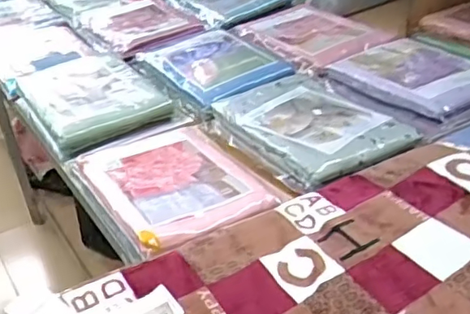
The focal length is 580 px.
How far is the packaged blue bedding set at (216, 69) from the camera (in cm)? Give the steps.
Edge pixels: (137, 57), (294, 71)
Physical size ≈ 42.8 cm
Size in the image = √((294 − 137)² + (71 − 57)²) = 158 px
Depth = focal length × physical size / size in the image = 580 × 42.8 / 158 = 157.1 cm
